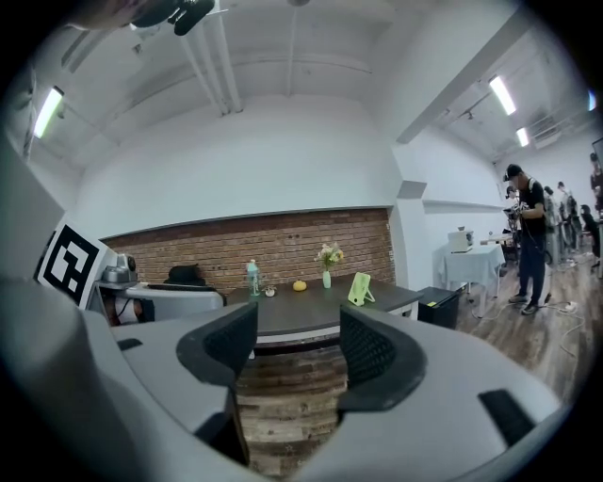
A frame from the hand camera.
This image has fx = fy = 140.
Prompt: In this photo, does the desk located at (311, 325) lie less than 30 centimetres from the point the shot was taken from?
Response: no

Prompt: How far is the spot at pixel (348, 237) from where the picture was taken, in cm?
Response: 142.6 centimetres

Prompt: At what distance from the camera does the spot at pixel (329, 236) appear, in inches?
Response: 55.5 inches

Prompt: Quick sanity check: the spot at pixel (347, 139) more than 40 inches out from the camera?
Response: yes

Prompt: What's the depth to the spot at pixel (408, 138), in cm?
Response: 118.3 centimetres

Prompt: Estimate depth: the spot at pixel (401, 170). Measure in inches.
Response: 46.7 inches

